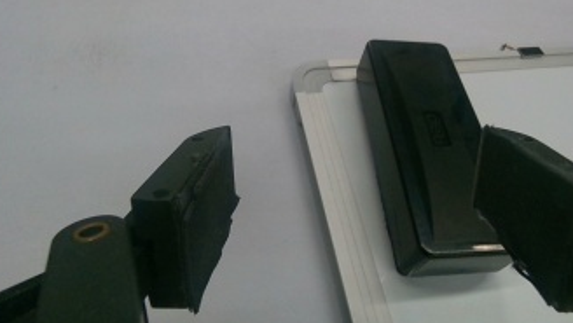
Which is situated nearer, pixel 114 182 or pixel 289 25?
pixel 114 182

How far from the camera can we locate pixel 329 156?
0.652ft

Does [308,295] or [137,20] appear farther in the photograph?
[137,20]

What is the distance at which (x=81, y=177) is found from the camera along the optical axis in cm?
19.4

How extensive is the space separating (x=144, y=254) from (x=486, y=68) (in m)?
0.247

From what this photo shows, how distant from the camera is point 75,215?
0.183 meters

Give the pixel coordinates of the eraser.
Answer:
[418,128]

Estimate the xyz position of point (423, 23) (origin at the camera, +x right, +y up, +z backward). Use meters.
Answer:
(0.106, 0.107, -0.281)

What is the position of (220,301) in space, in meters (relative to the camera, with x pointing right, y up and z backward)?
(-0.027, -0.059, -0.166)

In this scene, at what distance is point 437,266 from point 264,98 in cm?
13.4

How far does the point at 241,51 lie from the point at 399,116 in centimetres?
12.0

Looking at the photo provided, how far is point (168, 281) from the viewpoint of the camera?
0.076 metres

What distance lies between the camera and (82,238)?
0.228ft

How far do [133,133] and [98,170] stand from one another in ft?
0.086

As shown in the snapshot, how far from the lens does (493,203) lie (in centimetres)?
9.1

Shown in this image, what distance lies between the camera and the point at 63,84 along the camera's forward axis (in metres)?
0.224

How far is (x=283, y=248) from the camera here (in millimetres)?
180

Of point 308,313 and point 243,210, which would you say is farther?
point 243,210
